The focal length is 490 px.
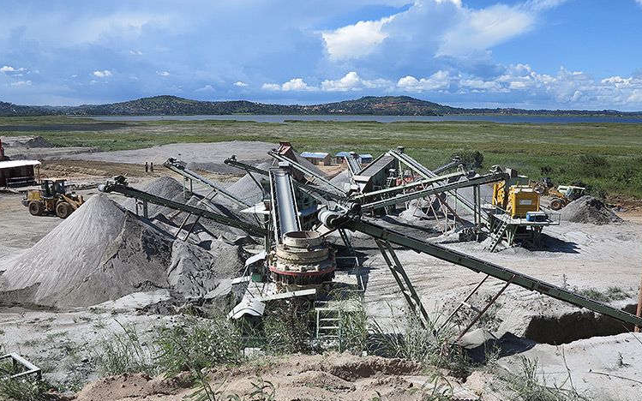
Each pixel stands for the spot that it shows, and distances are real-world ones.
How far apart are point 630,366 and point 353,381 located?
5252 millimetres

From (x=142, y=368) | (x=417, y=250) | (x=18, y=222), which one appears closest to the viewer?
(x=142, y=368)

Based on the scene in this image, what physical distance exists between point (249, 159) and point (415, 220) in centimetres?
2892

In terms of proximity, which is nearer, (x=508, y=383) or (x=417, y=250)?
(x=508, y=383)

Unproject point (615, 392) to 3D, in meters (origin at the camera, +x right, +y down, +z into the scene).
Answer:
(4.43, 2.88, 7.38)

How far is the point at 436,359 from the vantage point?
741cm

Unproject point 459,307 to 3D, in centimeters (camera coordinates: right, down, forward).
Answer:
(247, 191, 877)

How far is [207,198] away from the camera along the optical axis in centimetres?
2101

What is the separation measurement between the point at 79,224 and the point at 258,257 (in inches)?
262

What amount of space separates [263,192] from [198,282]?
5.79 metres

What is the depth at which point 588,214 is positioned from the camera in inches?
907

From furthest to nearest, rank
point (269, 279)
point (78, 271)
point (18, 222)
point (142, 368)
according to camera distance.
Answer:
point (18, 222)
point (78, 271)
point (269, 279)
point (142, 368)

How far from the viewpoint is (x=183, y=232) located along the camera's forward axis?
18623 mm

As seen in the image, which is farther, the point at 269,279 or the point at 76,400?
the point at 269,279

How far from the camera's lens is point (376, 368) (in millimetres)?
6817

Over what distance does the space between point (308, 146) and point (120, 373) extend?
5984cm

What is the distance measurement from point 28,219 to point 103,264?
12548mm

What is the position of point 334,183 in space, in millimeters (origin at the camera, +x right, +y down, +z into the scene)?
(806, -981, 28718)

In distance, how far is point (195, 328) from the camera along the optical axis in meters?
7.61

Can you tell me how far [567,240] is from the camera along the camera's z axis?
20.2m

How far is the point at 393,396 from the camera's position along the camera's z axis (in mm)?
5864

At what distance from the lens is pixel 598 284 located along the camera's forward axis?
1402cm

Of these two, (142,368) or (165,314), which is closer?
(142,368)
